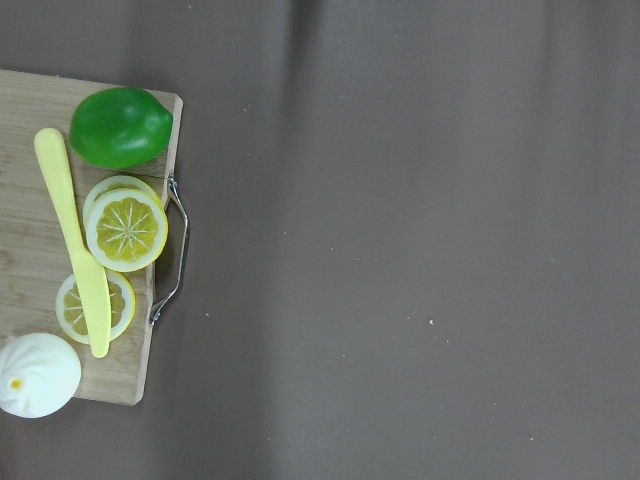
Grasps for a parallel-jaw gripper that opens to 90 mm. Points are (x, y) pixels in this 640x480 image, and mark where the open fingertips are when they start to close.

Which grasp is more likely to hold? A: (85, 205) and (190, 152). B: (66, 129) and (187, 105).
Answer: B

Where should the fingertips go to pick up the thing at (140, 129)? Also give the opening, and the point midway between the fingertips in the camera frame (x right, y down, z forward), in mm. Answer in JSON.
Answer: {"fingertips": [[114, 86], [142, 181]], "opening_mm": 71, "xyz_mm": [-138, -75, 332]}

